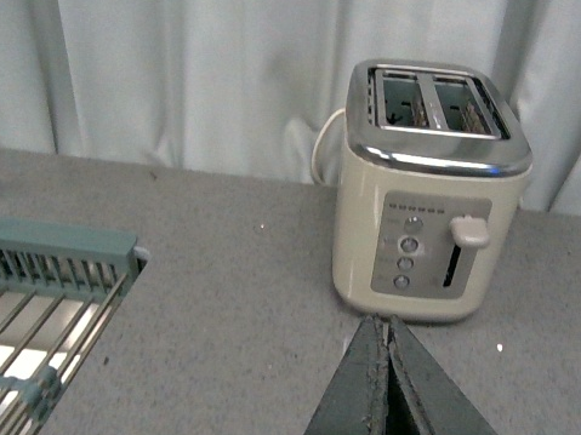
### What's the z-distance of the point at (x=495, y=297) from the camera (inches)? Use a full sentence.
The point at (x=495, y=297) appears at a camera distance of 19.3 in.

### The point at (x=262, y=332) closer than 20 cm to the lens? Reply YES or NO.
NO

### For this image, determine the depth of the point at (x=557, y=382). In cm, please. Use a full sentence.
The range from the camera to the point at (x=557, y=382) is 40.2 cm.

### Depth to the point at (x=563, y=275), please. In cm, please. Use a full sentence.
The point at (x=563, y=275) sits 52.3 cm from the camera.

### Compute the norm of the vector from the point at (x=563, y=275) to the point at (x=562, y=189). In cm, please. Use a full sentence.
The estimated distance from the point at (x=562, y=189) to the point at (x=563, y=275) is 13.8 cm.

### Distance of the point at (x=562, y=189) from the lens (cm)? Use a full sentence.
From where the picture was taken, the point at (x=562, y=189) is about 60.5 cm away.

